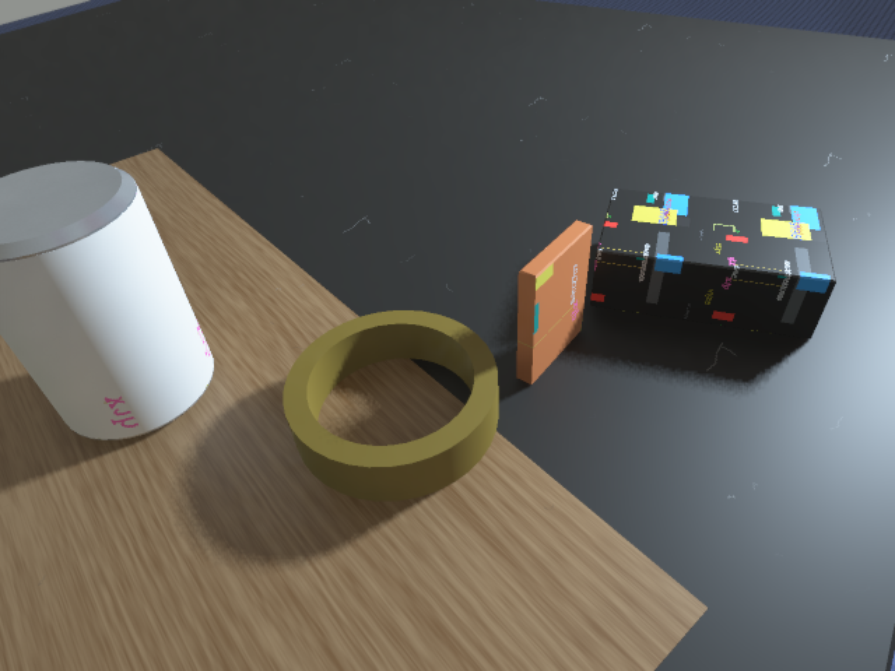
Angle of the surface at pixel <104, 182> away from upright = 90°
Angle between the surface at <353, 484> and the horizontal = 90°
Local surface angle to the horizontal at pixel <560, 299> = 90°
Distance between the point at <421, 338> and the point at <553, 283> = 7.4 centimetres
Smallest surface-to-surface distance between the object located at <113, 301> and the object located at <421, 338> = 5.0 centimetres
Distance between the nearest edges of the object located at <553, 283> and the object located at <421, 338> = 1.4 centimetres
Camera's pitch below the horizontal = 42°
